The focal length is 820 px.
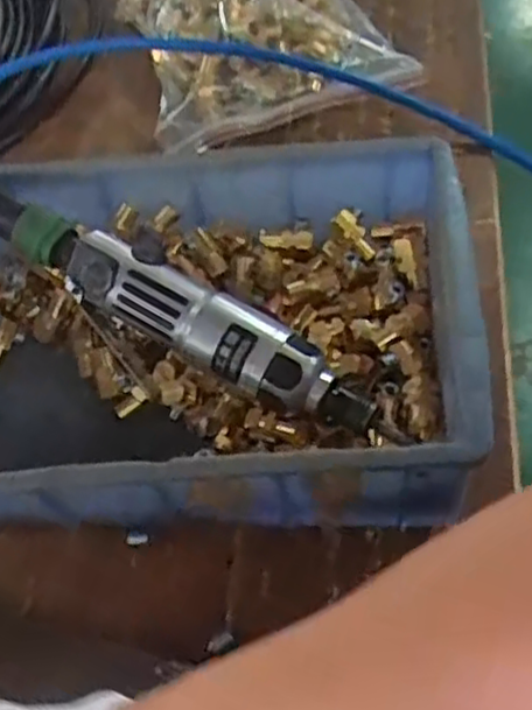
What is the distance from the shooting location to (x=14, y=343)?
491mm

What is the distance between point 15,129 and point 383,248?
0.33 metres

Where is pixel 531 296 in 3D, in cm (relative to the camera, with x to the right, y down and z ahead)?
(44.8, -9.9, 137.7)

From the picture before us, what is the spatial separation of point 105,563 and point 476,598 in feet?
0.68

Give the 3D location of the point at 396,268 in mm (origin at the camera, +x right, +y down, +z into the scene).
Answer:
(75, -50, 469)

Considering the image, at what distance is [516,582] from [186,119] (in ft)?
1.38

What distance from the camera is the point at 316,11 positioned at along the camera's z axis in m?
0.64

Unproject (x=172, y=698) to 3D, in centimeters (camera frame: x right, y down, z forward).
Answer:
(-3.1, 11.3, 27.2)

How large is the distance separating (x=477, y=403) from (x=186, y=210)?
8.93 inches

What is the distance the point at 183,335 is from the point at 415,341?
12.0cm

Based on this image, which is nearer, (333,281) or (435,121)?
(333,281)

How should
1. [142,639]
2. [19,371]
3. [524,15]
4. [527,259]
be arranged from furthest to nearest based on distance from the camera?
[524,15] → [527,259] → [19,371] → [142,639]

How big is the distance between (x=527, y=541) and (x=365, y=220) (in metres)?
0.24

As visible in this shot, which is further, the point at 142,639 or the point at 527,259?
the point at 527,259

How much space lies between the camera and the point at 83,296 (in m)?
0.43

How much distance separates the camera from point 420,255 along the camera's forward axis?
18.11 inches

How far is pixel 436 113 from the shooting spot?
0.57 meters

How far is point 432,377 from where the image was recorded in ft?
1.34

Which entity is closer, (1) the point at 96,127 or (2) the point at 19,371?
(2) the point at 19,371

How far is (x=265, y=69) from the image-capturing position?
1.959ft

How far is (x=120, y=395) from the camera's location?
1.476 feet

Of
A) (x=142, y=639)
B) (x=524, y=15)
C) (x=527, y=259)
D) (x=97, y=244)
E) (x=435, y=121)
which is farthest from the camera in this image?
(x=524, y=15)

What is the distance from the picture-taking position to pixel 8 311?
492 millimetres
